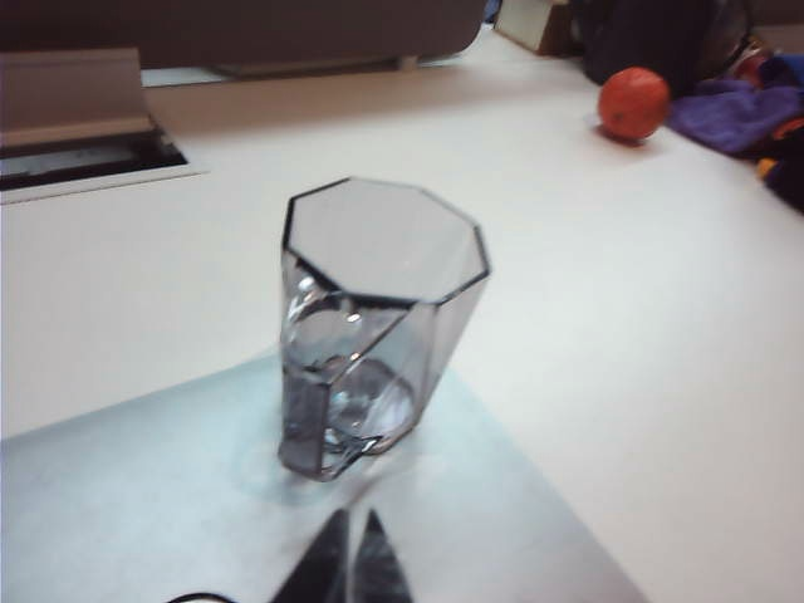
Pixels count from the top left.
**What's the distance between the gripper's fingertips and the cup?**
10.2 cm

